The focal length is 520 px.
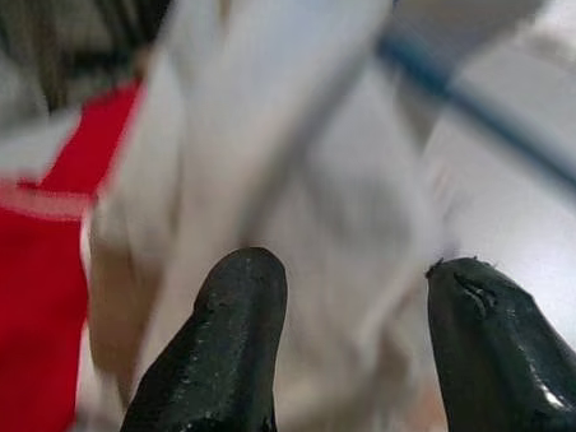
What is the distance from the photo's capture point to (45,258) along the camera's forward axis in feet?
0.93

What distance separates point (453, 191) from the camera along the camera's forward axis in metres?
0.34

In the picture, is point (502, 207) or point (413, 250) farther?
point (502, 207)

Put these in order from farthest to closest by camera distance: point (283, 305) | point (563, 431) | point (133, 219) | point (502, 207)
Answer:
point (502, 207) > point (133, 219) > point (283, 305) > point (563, 431)

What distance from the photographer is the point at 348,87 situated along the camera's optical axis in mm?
106

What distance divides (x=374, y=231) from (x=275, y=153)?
0.03 metres

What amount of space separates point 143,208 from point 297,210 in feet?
0.16

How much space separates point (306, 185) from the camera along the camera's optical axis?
0.360 ft

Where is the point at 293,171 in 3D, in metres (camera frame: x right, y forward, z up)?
(0.001, 0.110, 0.009)

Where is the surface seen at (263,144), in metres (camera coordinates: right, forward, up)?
(-0.005, 0.110, 0.015)

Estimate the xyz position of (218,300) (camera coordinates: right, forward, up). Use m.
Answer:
(-0.010, 0.077, -0.013)

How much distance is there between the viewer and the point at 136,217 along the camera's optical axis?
0.467ft

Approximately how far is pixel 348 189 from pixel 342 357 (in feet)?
0.12

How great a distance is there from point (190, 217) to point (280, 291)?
3.8 centimetres

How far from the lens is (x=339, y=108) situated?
107 mm

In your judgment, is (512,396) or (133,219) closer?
(512,396)

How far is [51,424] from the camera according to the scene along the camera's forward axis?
0.23m

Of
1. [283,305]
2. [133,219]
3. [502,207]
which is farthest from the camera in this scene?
[502,207]

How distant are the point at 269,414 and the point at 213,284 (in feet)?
0.07

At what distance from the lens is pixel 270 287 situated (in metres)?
0.09

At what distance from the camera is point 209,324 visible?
0.07 metres

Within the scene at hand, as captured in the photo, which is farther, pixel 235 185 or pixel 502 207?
pixel 502 207
